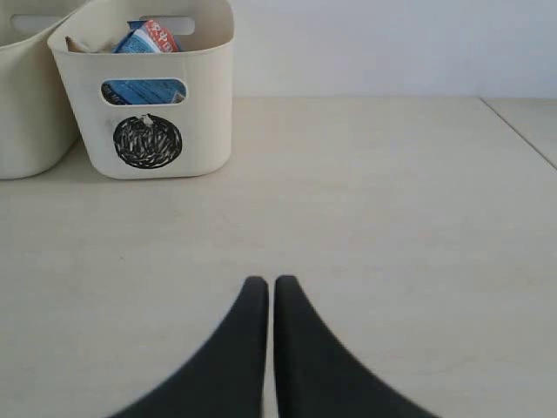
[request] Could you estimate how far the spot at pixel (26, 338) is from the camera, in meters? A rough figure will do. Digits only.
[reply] 0.31
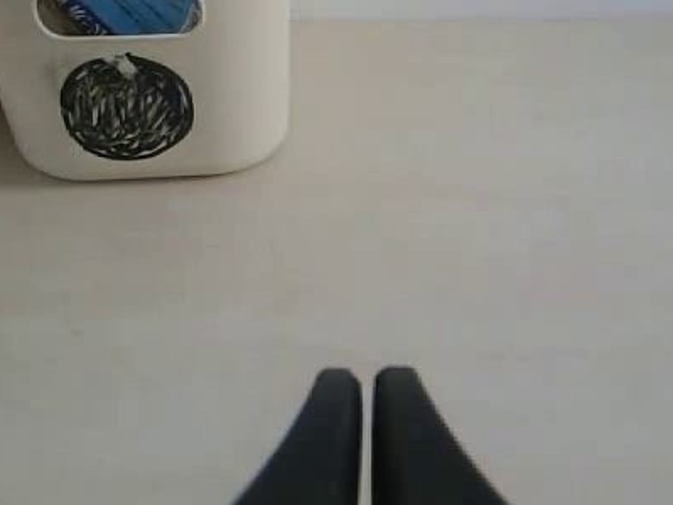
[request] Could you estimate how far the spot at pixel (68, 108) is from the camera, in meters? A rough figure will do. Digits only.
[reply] 0.44
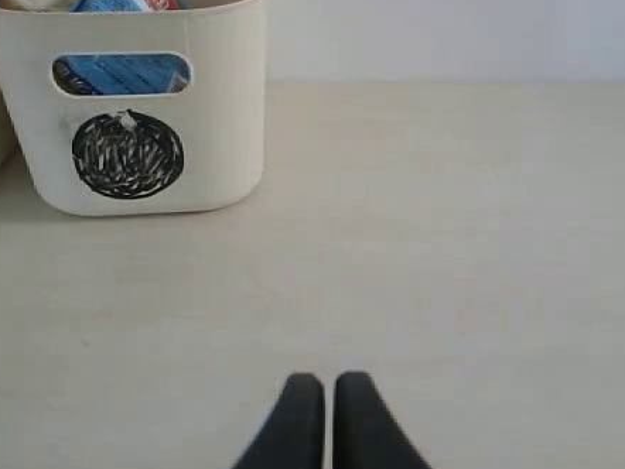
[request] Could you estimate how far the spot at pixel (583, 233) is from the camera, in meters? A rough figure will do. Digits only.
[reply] 0.46
